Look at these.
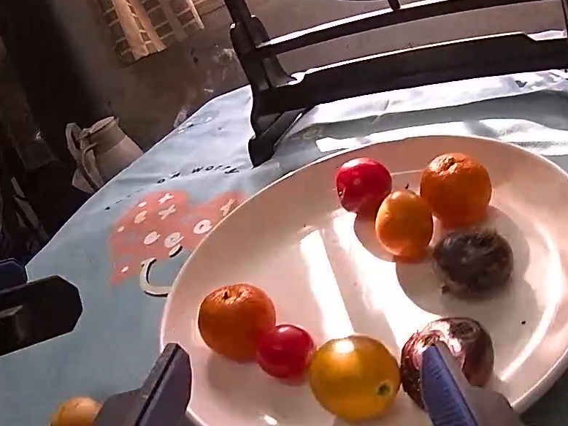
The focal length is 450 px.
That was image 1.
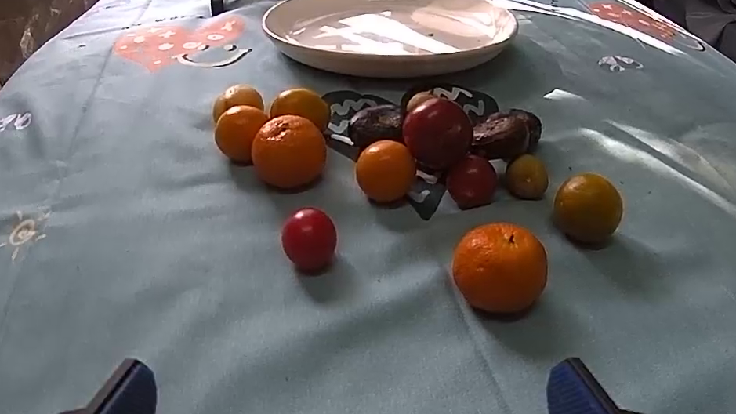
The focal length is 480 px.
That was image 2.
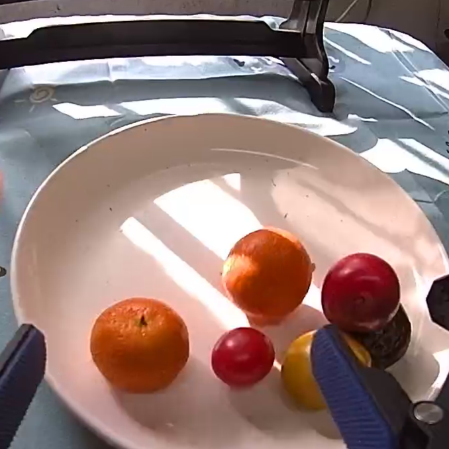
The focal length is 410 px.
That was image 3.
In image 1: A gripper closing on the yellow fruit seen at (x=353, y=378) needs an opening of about 38 mm.
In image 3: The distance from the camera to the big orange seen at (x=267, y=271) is 189 mm.
